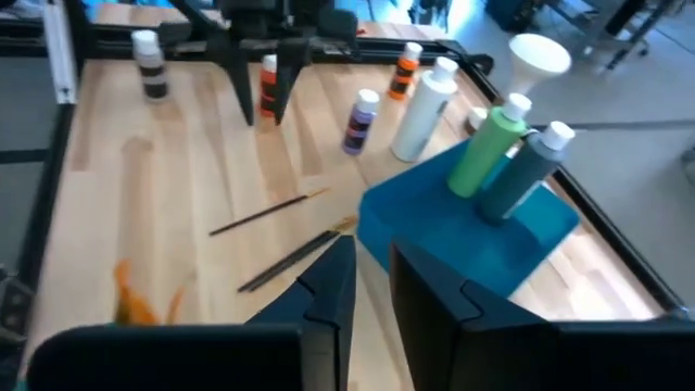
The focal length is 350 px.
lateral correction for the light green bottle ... right
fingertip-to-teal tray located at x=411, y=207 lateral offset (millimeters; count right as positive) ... 81
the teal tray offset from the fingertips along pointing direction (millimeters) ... 364
